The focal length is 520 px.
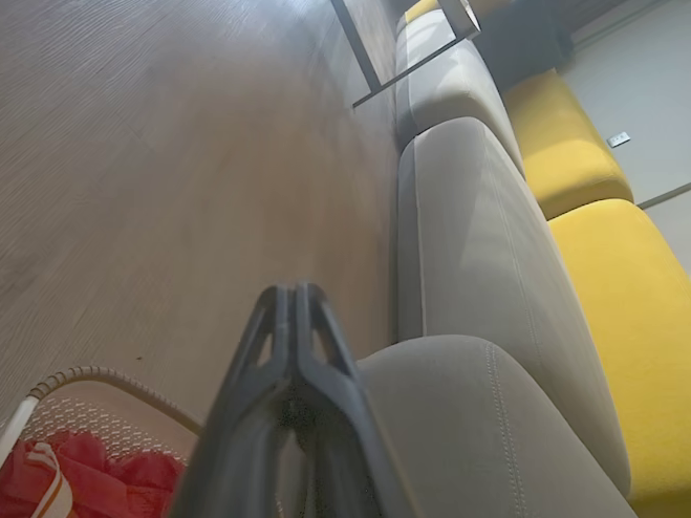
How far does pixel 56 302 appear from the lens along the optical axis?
569 mm

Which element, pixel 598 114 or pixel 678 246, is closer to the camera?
pixel 678 246

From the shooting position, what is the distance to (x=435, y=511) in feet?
1.94

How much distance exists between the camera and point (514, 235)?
129.4 centimetres

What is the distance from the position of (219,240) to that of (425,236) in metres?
0.67

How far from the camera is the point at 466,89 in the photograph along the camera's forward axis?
1947 millimetres

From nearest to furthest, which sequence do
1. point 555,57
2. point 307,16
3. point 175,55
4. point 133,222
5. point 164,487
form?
point 164,487 → point 133,222 → point 175,55 → point 307,16 → point 555,57

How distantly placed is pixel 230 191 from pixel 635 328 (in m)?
1.31

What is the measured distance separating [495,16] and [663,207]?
1.32m

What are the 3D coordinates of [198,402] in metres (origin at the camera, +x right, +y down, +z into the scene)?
(-0.197, 0.191, 0.684)

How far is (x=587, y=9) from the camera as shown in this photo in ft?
12.21

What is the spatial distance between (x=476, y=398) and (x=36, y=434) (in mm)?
498

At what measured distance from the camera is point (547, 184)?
2.17 metres

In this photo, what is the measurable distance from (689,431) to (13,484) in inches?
60.63

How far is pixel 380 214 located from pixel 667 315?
912 mm

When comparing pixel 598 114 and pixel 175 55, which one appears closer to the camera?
pixel 175 55

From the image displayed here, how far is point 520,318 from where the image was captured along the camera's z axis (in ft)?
3.49

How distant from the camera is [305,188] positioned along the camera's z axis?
1210 mm

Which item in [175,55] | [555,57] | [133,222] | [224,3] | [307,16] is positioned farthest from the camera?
[555,57]

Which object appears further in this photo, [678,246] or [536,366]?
[678,246]

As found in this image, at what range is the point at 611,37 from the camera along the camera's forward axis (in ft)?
11.84

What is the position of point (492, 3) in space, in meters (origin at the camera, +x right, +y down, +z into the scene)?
(0.818, -1.433, 2.858)

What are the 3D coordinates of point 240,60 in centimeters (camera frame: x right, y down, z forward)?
(-25.6, -48.5, 121.0)
